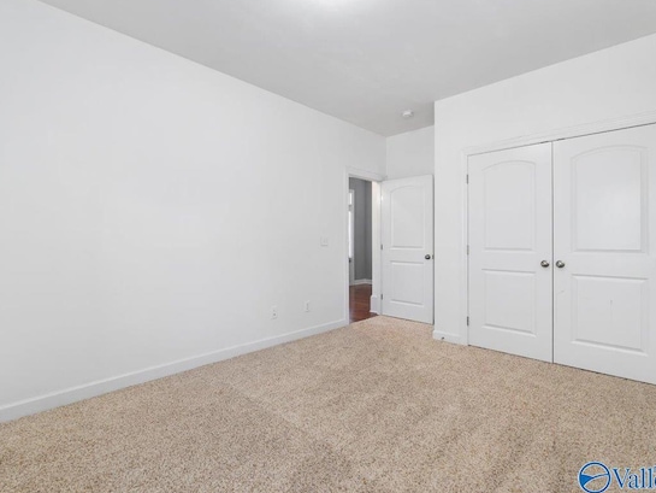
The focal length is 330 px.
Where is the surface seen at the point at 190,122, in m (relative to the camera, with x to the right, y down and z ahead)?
(-1.24, -1.12, 2.93)

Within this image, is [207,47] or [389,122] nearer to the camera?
[207,47]

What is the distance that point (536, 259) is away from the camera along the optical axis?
3224 mm

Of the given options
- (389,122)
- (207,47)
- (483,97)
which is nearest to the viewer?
(207,47)

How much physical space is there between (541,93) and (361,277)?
604cm

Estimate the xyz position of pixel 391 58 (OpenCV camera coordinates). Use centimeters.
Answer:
(56, -165, 293)

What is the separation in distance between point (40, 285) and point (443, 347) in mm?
3563

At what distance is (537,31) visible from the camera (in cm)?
259

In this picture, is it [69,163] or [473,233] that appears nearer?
[69,163]

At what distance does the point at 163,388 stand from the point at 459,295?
3.04 m

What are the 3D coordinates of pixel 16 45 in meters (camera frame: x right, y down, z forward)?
(-2.03, -1.31, 2.08)

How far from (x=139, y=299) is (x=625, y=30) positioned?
14.2ft

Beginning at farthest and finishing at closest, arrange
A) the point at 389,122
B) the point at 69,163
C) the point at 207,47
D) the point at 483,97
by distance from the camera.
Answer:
the point at 389,122
the point at 483,97
the point at 207,47
the point at 69,163

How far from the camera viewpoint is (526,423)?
209 cm

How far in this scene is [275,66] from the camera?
306 cm

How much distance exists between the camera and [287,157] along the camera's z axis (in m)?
3.75

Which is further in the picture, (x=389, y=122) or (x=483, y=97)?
(x=389, y=122)

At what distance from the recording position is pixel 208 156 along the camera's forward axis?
3056mm

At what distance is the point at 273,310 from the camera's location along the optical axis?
3.61 meters

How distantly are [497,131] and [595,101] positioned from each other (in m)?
0.76

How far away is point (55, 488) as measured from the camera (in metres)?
1.49

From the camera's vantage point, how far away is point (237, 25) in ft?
8.07

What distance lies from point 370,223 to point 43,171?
7.25 m
